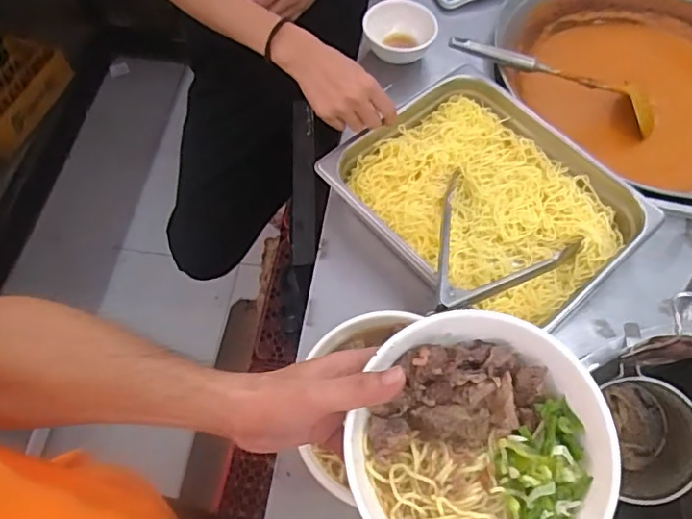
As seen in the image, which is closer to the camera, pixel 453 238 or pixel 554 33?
pixel 453 238

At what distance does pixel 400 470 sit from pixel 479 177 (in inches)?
16.44

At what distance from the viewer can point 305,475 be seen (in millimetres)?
555

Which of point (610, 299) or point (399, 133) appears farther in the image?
point (399, 133)

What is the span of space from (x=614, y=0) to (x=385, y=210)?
2.088 ft

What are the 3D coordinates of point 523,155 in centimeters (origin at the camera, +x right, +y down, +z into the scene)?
(22.9, -13.3, 69.7)

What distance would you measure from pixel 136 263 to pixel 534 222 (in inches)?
57.00

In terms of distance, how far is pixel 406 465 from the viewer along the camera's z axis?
15.03 inches

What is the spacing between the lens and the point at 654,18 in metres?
0.933

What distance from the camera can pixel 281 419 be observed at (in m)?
0.373

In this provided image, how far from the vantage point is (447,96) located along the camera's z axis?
725 millimetres

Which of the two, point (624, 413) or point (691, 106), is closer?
point (624, 413)

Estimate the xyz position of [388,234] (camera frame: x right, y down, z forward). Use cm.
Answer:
(4.9, -2.7, 61.2)

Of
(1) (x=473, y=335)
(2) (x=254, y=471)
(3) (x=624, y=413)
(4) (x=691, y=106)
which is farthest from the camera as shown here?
(2) (x=254, y=471)

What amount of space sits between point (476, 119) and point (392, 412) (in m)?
0.453

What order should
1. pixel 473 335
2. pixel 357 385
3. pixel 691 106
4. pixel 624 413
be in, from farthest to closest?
pixel 691 106 > pixel 624 413 > pixel 473 335 > pixel 357 385

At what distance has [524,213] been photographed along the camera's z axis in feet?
2.175

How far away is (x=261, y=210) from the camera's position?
3.231 feet

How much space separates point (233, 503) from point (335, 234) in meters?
0.950

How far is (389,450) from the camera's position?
378mm

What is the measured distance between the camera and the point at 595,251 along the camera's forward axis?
622 mm

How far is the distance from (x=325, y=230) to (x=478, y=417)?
0.345 metres

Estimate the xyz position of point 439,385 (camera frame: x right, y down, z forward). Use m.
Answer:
(0.068, 0.090, 0.388)
